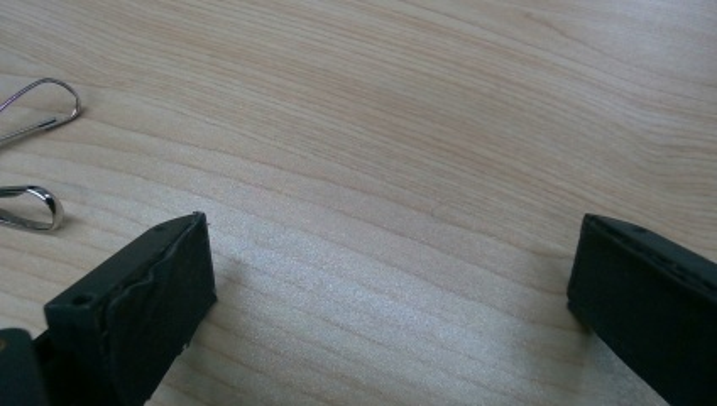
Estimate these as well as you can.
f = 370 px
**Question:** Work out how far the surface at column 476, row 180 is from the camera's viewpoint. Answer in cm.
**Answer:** That's 11.2 cm.

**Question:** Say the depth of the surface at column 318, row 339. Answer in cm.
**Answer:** Estimated at 9.1 cm.

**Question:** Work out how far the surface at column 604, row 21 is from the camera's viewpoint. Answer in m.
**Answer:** 0.146 m from the camera.

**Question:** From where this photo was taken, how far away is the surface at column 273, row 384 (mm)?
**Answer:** It's 86 mm away.

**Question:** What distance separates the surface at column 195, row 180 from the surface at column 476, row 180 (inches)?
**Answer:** Best guess: 3.4 in.

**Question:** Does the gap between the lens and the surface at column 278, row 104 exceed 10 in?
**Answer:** No

